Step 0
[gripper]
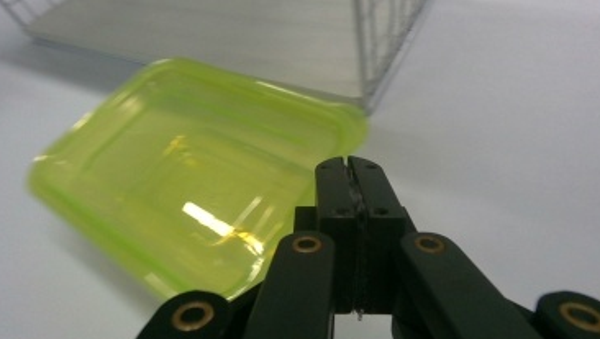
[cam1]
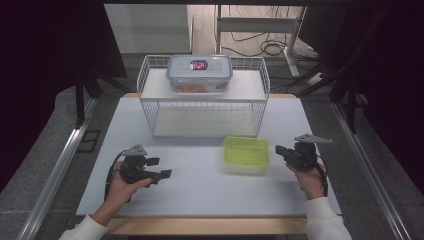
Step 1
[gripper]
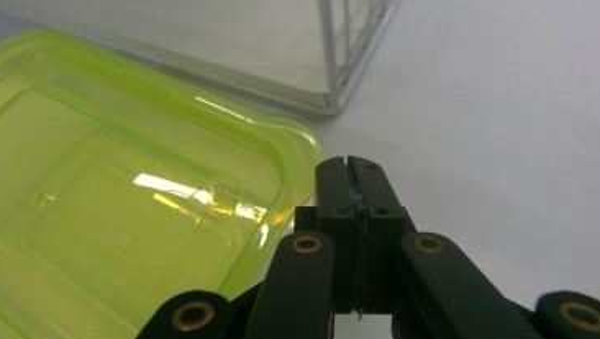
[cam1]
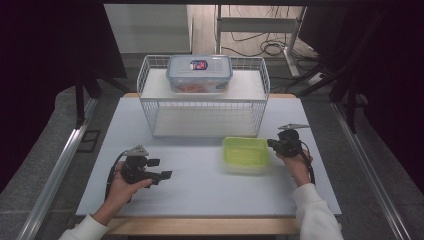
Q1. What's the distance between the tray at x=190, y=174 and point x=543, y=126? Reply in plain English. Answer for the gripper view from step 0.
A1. Around 21.3 centimeters, point to point.

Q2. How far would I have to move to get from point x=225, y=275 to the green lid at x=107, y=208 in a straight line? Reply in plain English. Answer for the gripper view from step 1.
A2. About 7.2 centimeters.

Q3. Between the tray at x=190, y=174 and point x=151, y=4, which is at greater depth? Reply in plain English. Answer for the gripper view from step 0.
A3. Point x=151, y=4.

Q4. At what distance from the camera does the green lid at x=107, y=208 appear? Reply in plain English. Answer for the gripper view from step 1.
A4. 16.6 centimeters or so.

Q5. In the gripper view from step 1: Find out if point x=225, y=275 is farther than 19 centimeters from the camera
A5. No.

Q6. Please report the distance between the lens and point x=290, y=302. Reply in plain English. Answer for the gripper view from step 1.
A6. About 5.7 centimeters.

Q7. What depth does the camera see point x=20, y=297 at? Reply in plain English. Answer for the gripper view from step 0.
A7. Approximately 20.6 centimeters.

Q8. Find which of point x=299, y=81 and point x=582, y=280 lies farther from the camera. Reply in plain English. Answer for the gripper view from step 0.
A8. Point x=299, y=81.

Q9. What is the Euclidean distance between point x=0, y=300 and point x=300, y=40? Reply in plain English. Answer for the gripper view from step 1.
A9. I get 17.5 centimeters.

